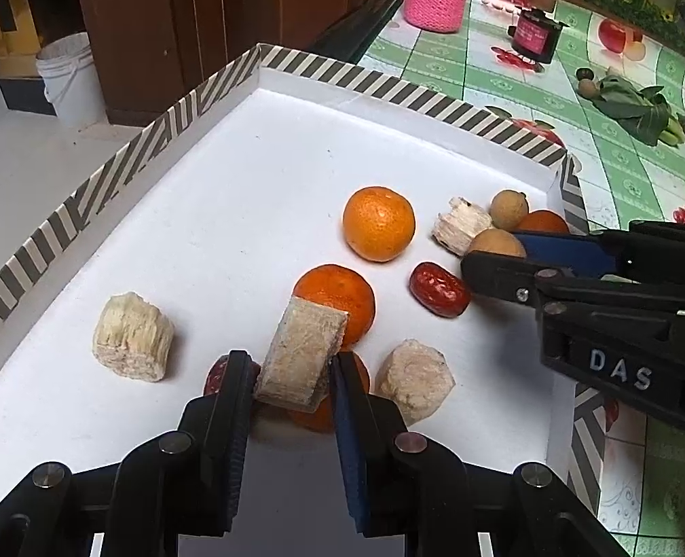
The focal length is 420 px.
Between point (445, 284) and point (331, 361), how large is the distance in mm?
84

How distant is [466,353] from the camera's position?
0.176 m

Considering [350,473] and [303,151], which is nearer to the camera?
[350,473]

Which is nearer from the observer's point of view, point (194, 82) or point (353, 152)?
point (353, 152)

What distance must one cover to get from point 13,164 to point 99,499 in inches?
74.52

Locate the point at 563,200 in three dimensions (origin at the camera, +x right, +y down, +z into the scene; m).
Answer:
(0.139, -0.046, 0.232)

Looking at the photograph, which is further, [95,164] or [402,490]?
[95,164]

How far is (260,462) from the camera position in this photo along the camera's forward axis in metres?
0.135

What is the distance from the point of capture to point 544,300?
0.417 feet

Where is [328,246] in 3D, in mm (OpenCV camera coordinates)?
(-7, -15, 199)

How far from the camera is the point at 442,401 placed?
0.161 metres

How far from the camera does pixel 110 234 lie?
0.177 meters

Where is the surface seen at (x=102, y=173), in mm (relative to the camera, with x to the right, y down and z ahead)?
(-103, -45, 155)

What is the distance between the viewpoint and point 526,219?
0.207m

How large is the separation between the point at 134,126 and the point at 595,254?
1.762 metres

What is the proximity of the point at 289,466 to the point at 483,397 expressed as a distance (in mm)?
84

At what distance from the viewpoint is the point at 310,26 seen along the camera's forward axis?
48.52 inches

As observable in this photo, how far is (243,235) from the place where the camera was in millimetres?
194

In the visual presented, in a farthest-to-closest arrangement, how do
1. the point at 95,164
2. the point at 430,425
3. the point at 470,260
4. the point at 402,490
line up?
the point at 95,164 > the point at 470,260 > the point at 430,425 > the point at 402,490

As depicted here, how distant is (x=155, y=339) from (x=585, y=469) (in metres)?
0.159

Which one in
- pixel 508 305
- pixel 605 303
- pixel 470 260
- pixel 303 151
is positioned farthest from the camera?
pixel 303 151

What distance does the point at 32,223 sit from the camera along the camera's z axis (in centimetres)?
113.1
